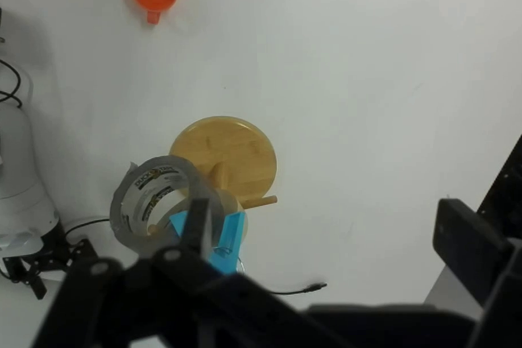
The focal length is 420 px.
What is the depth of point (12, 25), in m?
0.561
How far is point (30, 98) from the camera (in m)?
0.609
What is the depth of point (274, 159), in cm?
62.3
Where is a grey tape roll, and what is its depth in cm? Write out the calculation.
Position in the image: (166, 173)
Edge pixels: (110, 214), (217, 195)
Span in the image = √((217 - 110)² + (214 - 195)²) = 109 px
Actual span ≈ 10.7 cm
Distance = focal length · actual span / span in the image = 420 · 10.7 / 109 = 41.2 cm
